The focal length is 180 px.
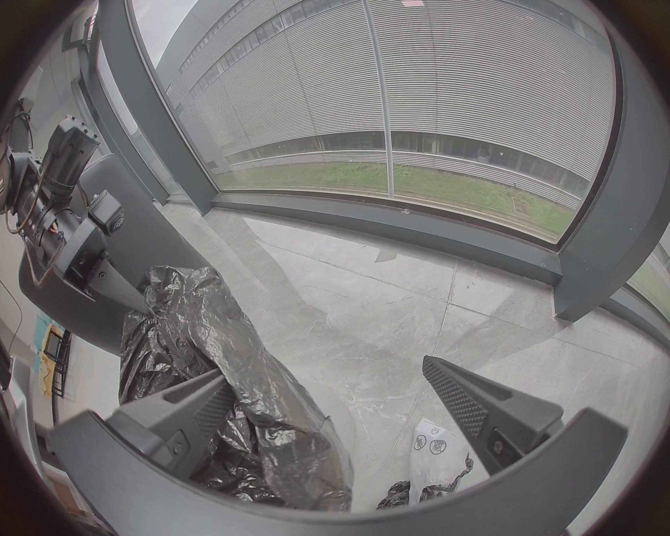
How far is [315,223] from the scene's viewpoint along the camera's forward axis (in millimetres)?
534

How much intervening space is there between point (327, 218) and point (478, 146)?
0.398m

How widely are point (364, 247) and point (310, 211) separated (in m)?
0.198

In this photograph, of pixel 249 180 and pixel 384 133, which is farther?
pixel 249 180

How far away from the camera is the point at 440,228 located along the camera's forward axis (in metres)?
0.356

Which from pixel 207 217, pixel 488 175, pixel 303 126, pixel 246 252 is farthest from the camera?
pixel 207 217

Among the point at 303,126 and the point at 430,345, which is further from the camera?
the point at 303,126

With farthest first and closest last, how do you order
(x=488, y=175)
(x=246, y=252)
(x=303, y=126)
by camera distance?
1. (x=246, y=252)
2. (x=303, y=126)
3. (x=488, y=175)

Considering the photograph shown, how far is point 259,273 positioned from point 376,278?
0.310 meters

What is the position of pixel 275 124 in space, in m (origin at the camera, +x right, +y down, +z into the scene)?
(-0.178, -0.431, 0.432)

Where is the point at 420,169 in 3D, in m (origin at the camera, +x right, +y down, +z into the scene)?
(0.193, -0.227, 0.353)

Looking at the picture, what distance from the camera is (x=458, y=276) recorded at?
1.080ft

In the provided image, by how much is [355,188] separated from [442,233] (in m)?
0.267

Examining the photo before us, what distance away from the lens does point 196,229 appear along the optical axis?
2.569 feet

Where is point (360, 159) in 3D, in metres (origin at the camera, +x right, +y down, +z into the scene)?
(0.065, -0.277, 0.411)

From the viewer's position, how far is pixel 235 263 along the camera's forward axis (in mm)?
526

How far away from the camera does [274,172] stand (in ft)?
1.931

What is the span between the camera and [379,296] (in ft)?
1.156

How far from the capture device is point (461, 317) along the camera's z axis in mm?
284

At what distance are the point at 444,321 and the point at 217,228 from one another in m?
0.876

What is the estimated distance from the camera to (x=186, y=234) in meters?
0.802

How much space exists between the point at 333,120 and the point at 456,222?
0.374m

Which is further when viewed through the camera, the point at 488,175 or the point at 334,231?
the point at 334,231
